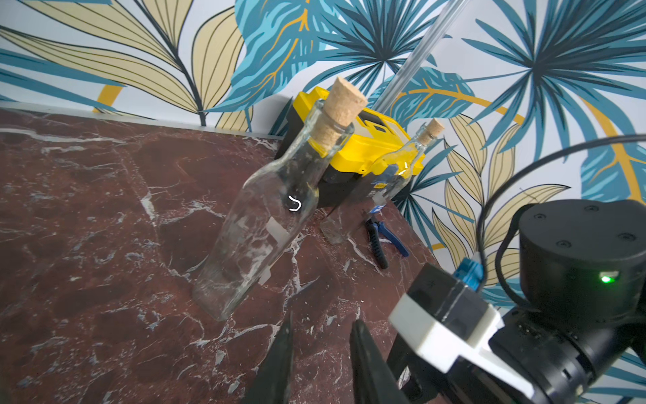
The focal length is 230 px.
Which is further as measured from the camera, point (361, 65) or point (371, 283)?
point (361, 65)

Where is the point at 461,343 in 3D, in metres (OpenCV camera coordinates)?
(0.076, 0.073, 0.124)

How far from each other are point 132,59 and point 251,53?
0.190m

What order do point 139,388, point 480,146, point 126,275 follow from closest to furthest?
point 139,388 < point 126,275 < point 480,146

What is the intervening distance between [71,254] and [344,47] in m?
0.596

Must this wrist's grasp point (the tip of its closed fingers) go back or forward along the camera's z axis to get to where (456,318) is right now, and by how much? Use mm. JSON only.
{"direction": "forward", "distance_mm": 28}

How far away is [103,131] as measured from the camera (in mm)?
333

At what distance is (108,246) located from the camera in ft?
0.833

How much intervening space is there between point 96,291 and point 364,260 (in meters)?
0.415

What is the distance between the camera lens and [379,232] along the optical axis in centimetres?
59.5

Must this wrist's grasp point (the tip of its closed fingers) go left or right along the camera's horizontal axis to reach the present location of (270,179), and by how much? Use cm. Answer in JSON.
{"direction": "left", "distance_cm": 3.8}

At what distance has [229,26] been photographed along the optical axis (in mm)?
384

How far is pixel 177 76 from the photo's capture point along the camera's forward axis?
0.394m

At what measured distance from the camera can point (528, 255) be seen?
159 millimetres

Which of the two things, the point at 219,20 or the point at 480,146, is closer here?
the point at 219,20

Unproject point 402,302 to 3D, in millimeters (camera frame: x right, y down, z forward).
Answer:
(52, 61, 146)

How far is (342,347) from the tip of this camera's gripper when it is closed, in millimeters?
287

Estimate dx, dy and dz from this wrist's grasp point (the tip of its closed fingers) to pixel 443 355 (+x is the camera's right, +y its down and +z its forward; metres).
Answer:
(0.066, 0.028, 0.028)

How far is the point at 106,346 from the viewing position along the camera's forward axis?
20.9 centimetres

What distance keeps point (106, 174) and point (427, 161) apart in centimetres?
75.0

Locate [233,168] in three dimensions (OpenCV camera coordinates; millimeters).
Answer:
(-171, -59, 436)

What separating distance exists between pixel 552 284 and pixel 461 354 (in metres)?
0.085

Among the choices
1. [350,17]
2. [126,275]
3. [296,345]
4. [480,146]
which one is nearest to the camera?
[126,275]

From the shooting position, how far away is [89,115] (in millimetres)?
342

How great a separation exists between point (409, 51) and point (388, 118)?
0.776 feet

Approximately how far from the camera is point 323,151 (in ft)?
0.481
